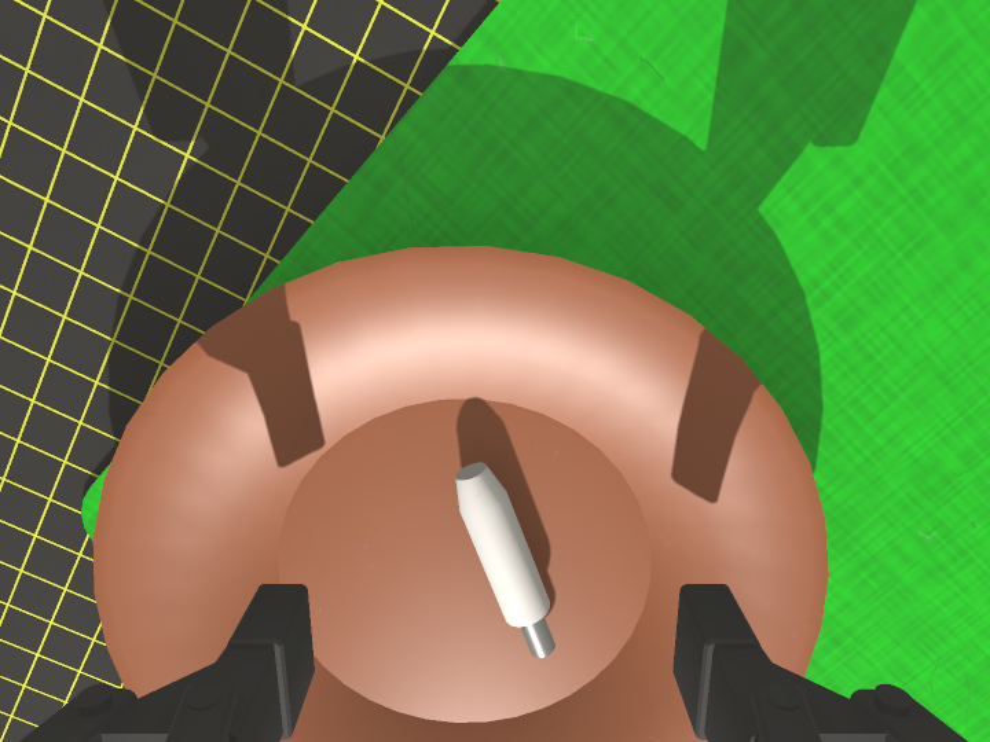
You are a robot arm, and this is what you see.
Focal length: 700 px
| nearest fingertip candidate the plate near 367,517 vs the plug near 505,555 | plug |
| EE-frame vertical error the spot at 171,465 (m; count up as positive) | +0.03 |
| fingers to the spot at 171,465 forward along the approach axis (m) | 0.01 |
| sideways move to the spot at 791,161 (m; positive means right) | +0.05 |
| the spot at 791,161 above/below tool axis (wrist cam) (m; count up as positive) | +0.08 |
| the spot at 791,161 depth (m) | 0.13 |
| fingertips → the spot at 333,610 (m) | 0.04 |
| the spot at 171,465 L-R distance from jaws (m; positive means right) | -0.06 |
